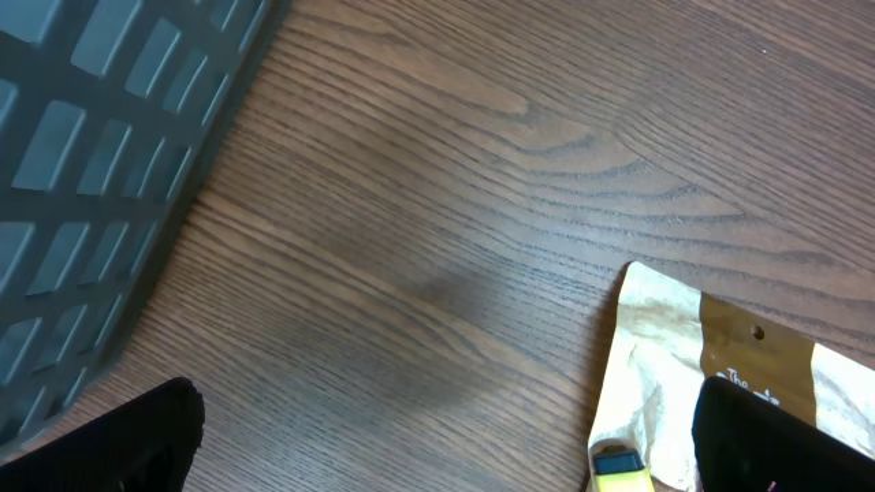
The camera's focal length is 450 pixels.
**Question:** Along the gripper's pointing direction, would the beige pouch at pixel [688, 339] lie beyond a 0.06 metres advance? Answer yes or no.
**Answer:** Yes.

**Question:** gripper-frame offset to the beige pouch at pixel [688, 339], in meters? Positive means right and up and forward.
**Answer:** 0.128, -0.070, 0.112

